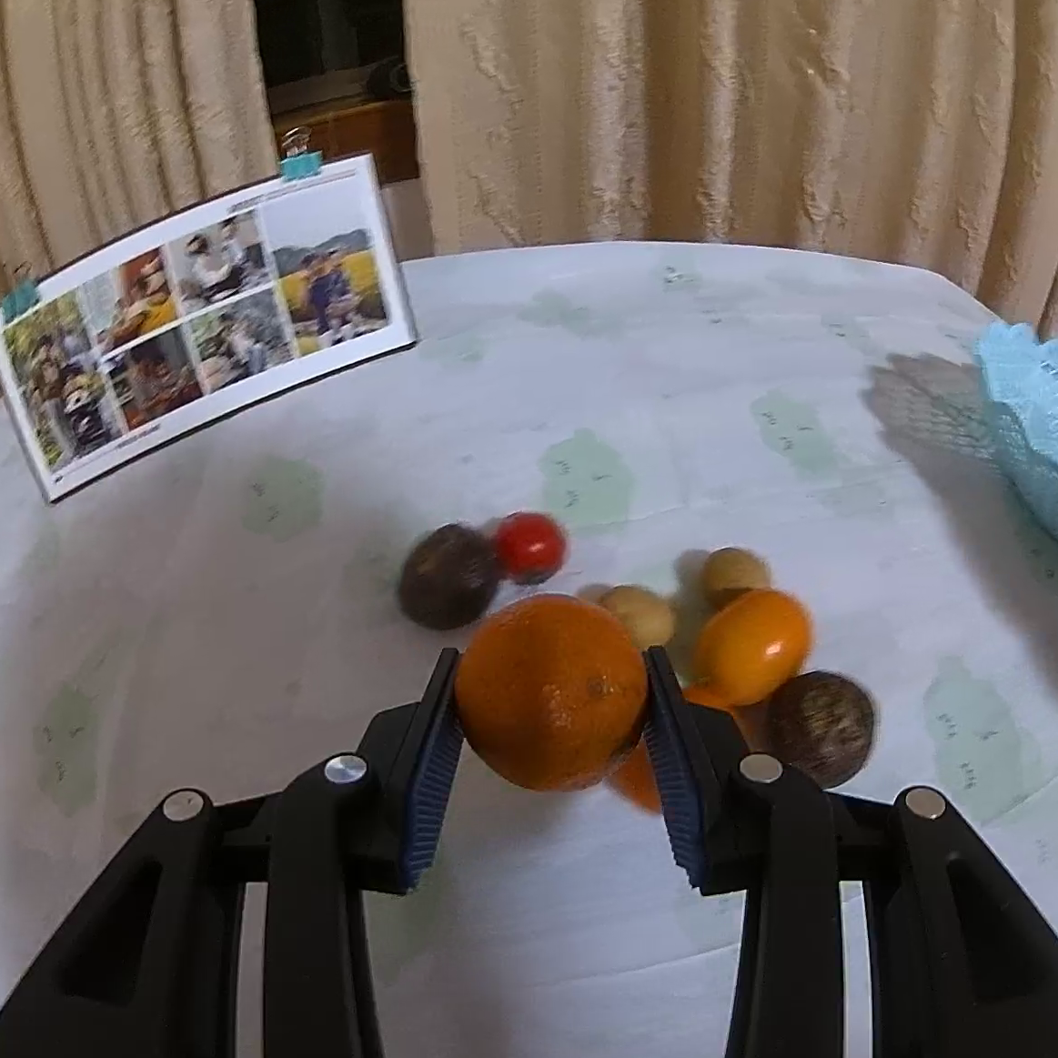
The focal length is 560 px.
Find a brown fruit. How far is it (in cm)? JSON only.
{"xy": [821, 728], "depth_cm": 14.6}
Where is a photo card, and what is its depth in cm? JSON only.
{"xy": [195, 328], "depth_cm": 29.3}
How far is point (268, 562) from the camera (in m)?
0.234
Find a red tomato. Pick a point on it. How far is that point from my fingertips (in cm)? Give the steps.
Where the fingertips would meet: pixel (552, 665), depth ≈ 13.1 cm
Red tomato: pixel (529, 546), depth ≈ 21.2 cm
Ahead = object depth − fingertip depth = 21.2 − 13.1 = 8.1 cm
Right of the fingertips ≈ -0.8 cm
Down from the fingertips ≈ -2.5 cm
Distance = √(ahead² + right² + down²) = √(8.1² + (-0.8)² + (-2.5)²) = 8.5 cm
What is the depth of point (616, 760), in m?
0.100
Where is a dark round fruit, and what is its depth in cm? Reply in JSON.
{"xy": [448, 575], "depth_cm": 19.9}
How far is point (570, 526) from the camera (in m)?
0.246
